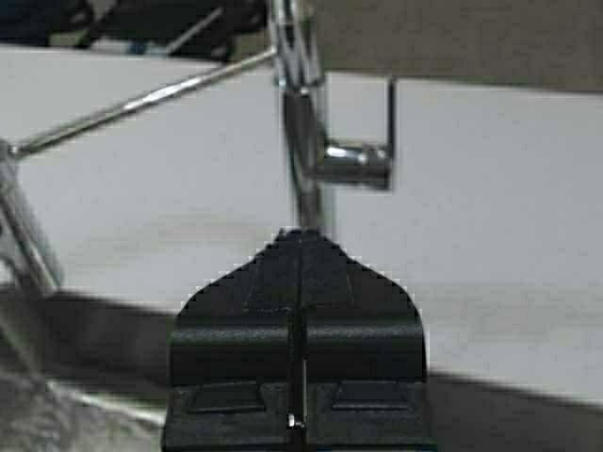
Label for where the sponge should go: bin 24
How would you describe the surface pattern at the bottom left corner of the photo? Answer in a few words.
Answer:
Mottled grey
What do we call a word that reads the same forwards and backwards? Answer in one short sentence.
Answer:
It is called a palindrome.
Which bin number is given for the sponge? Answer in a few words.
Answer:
Bin 24
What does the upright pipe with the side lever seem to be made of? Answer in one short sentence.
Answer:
It seems to be made of shiny, chrome-like metal.
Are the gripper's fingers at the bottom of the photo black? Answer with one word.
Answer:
Yes
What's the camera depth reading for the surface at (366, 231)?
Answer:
Roughly 69.3 cm.
